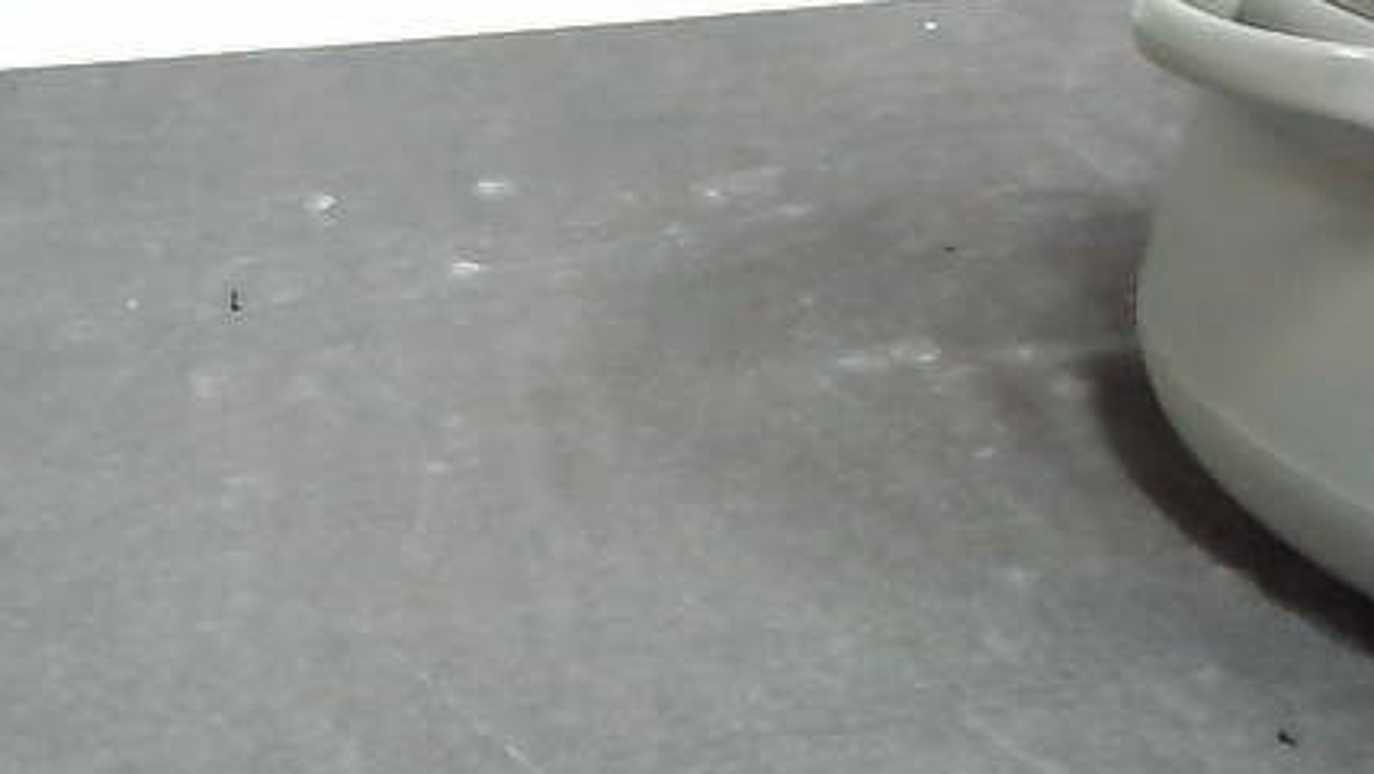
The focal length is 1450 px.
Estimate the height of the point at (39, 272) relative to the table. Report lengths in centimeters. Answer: Relative to the table, the height of the point at (39, 272) is 0.0 centimetres.
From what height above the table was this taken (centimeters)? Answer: The camera is 20.1 centimetres above the table.
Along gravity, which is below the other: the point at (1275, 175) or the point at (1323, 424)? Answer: The one that's lower is the point at (1323, 424).
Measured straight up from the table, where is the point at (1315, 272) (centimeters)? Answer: The point at (1315, 272) is 7.5 centimetres above the table.
